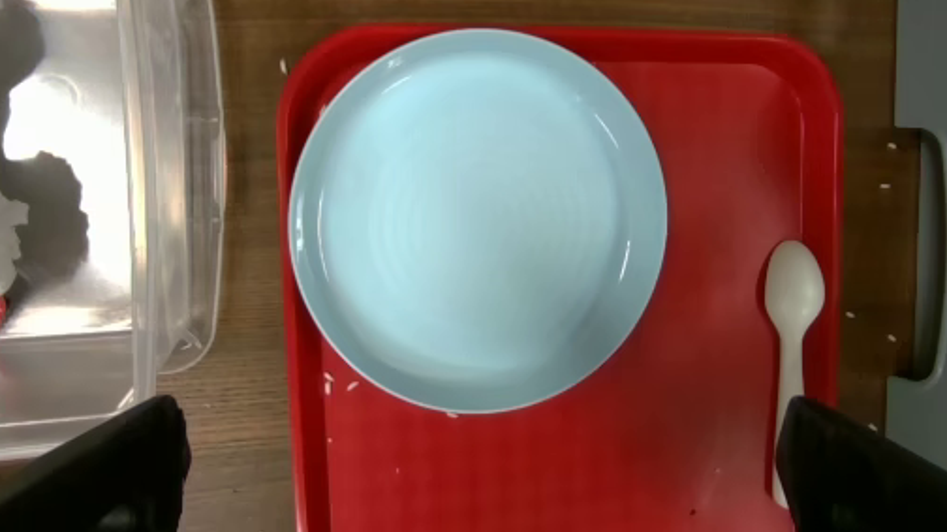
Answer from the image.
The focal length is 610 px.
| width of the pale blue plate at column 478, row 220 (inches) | 7.3 |
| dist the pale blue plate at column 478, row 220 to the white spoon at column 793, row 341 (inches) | 7.8 |
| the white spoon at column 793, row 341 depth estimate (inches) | 13.8 |
